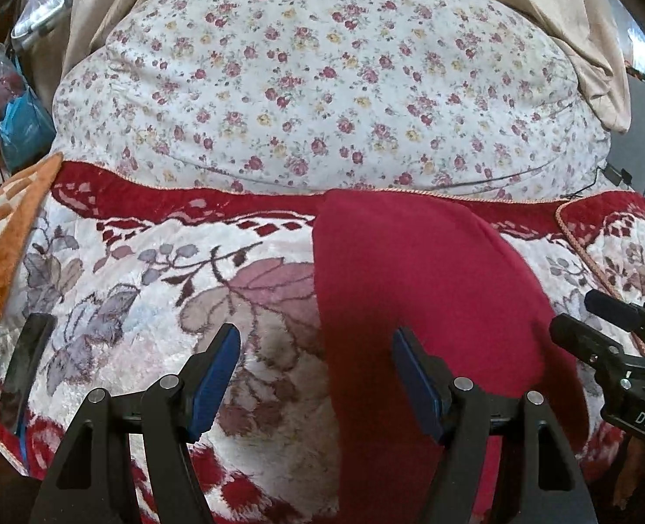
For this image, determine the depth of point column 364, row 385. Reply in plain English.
4.7 inches.
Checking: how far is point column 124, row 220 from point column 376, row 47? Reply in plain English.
I get 21.3 inches.
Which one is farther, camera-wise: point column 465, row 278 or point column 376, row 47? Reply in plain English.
Farther: point column 376, row 47
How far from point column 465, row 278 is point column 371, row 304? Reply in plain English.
roughly 2.6 inches
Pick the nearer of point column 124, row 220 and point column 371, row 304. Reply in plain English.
That would be point column 371, row 304.
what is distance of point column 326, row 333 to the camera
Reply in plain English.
Its depth is about 6.0 inches.
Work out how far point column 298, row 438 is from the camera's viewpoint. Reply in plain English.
The camera is 5.6 inches from point column 298, row 438.
